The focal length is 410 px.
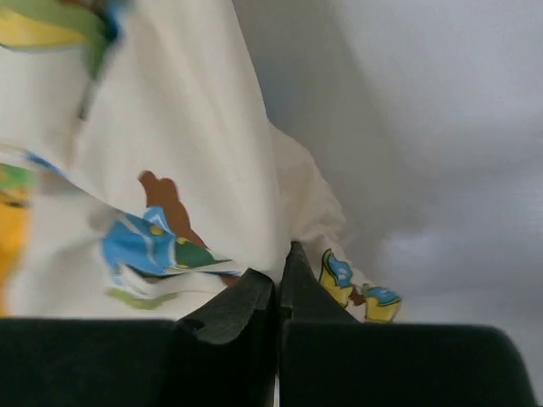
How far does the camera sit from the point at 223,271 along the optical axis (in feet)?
0.548

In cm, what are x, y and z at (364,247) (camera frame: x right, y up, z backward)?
(4.6, -2.2, -19.8)

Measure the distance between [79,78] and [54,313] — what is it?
0.119 metres

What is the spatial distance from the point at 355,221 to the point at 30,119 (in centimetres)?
14.6

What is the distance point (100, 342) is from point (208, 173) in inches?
4.36

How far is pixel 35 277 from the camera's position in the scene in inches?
7.83

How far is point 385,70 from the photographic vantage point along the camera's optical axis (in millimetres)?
169

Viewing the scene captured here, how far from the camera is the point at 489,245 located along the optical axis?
0.175 meters

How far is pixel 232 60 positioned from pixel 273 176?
0.127 feet

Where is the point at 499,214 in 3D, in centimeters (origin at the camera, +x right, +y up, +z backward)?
(9.9, -0.5, -16.9)

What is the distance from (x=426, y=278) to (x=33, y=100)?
186 millimetres

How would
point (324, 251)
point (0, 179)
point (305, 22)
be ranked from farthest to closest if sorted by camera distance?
point (0, 179) > point (305, 22) > point (324, 251)

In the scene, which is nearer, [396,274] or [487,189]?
[487,189]

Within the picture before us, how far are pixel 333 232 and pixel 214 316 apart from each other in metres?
0.089

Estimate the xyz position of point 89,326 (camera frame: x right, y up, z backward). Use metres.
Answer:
(-0.015, -0.010, -0.035)

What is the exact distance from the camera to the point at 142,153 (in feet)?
0.512

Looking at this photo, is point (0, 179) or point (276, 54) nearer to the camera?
point (276, 54)

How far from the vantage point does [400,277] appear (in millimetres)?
195

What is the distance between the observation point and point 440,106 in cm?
16.5

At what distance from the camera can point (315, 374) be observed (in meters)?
0.031

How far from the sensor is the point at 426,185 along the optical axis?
177 millimetres

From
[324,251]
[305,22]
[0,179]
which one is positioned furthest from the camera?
[0,179]

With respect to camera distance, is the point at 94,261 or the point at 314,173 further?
the point at 94,261
